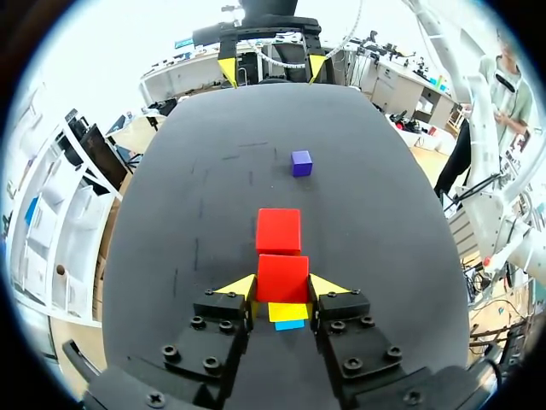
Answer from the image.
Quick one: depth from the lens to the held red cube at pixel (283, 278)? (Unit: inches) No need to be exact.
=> 4
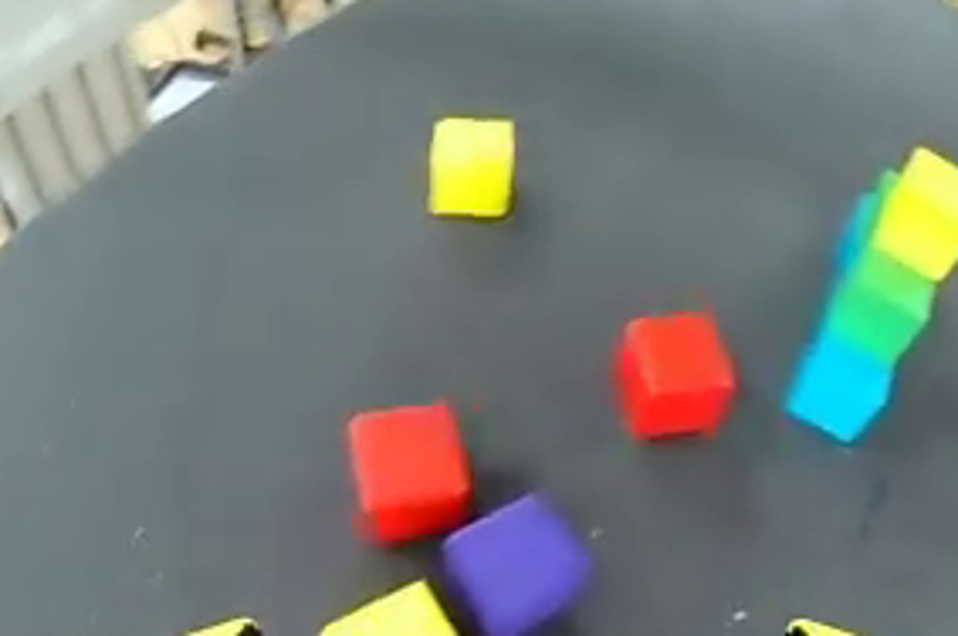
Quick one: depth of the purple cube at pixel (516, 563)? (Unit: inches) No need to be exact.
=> 7
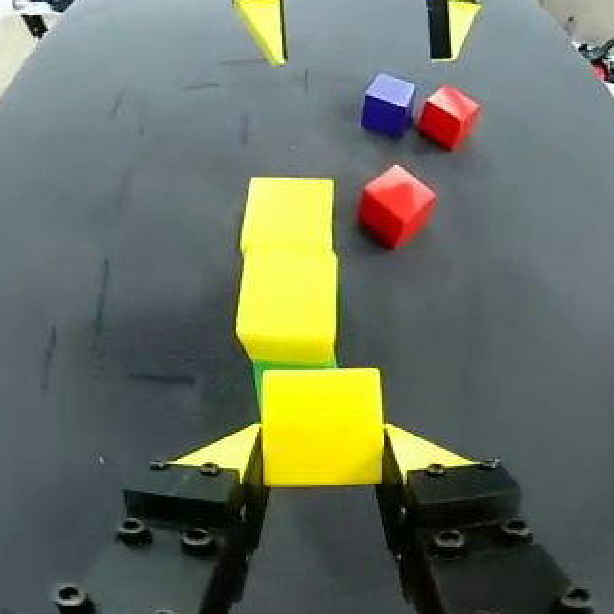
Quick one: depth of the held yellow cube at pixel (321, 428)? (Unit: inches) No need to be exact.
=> 4
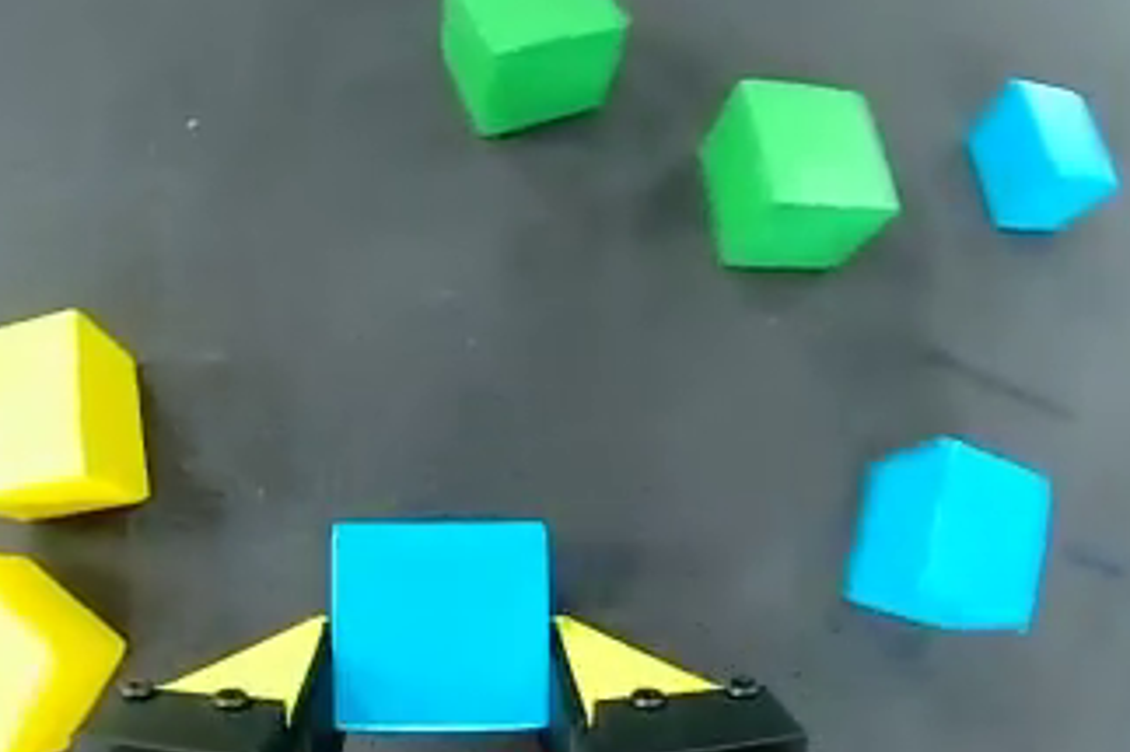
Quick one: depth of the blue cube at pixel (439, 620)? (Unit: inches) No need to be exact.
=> 4
